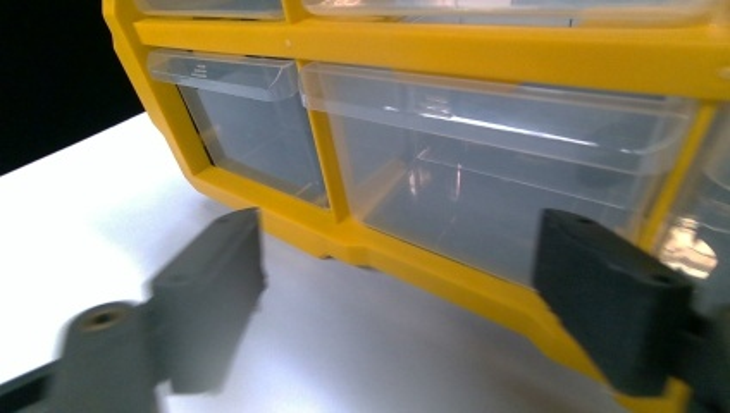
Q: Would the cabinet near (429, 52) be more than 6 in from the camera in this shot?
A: no
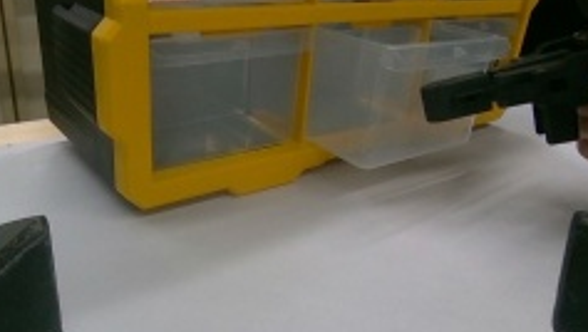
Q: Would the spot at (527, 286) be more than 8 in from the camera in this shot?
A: yes
